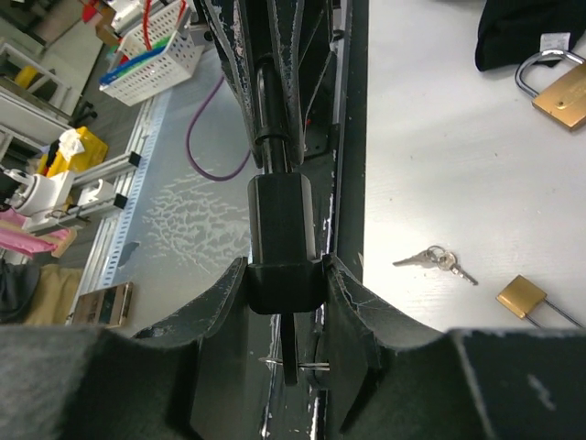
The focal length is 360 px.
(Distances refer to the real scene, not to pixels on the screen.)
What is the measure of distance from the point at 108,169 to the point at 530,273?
2.755 feet

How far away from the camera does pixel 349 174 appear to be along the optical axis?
47.8 centimetres

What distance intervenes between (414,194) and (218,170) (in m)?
0.357

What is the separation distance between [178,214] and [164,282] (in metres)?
0.126

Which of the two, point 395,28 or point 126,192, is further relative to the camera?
point 126,192

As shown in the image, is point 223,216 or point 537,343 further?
point 223,216

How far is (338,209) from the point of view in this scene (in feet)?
1.526

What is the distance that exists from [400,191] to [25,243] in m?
3.031

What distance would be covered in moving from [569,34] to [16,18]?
5663 mm

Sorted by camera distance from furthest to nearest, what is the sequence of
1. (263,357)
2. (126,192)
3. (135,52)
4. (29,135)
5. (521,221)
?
(29,135) → (135,52) → (126,192) → (263,357) → (521,221)

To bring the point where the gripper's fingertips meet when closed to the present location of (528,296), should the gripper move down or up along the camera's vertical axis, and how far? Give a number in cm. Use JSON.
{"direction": "down", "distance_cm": 4.7}

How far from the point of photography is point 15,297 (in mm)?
886

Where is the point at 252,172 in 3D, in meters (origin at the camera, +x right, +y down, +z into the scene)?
(-0.065, -0.078, 0.578)

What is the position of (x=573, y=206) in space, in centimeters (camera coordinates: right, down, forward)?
(25.3, -1.3, 31.9)

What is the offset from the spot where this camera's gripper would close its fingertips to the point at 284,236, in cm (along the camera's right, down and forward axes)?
(-0.1, -1.2, -3.0)

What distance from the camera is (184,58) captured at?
80.4cm

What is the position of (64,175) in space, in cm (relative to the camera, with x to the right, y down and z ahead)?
(-59.3, -11.8, 91.9)

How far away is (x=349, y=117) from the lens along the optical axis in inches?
20.34

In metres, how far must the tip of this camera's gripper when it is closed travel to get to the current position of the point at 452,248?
0.269

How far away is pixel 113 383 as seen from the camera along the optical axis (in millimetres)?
33

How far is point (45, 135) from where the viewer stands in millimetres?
3277

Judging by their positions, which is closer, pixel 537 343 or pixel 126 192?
pixel 537 343

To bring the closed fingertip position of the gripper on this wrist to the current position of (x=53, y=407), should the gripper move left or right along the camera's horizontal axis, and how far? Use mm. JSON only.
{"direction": "left", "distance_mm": 19}

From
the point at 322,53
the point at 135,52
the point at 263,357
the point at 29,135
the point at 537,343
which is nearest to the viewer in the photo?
the point at 537,343

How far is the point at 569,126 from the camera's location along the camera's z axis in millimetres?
334

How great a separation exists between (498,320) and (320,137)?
0.323 metres

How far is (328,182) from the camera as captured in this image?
0.484m
